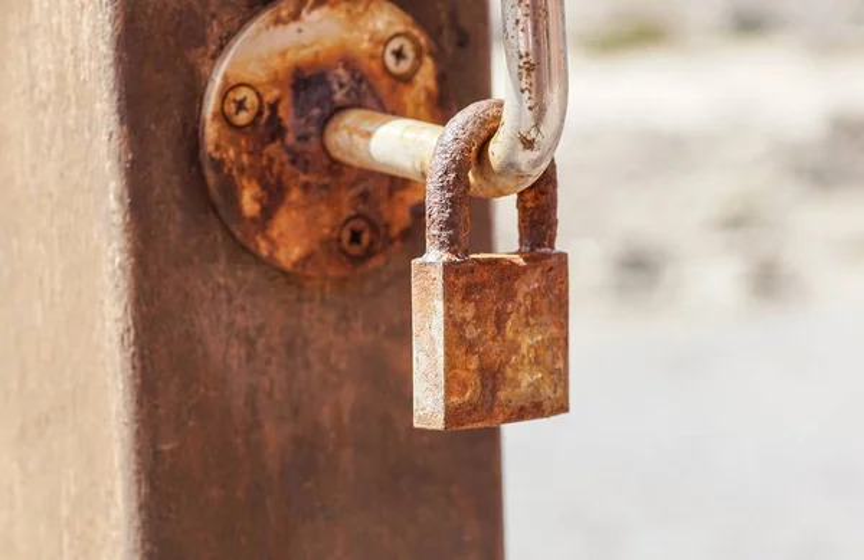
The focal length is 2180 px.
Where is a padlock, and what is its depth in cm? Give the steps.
Pixel: (487, 300)
Endpoints: (475, 104), (493, 423)
Size in pixels = √((493 − 475)² + (423 − 104)²) = 320 px
Physical size ≈ 7.2 cm
Depth = focal length × physical size ÷ size in pixels = 2180 × 7.2 ÷ 320 = 49.0 cm
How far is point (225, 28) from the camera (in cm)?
52.4
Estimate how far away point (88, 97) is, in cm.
52.2
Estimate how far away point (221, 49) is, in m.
0.53
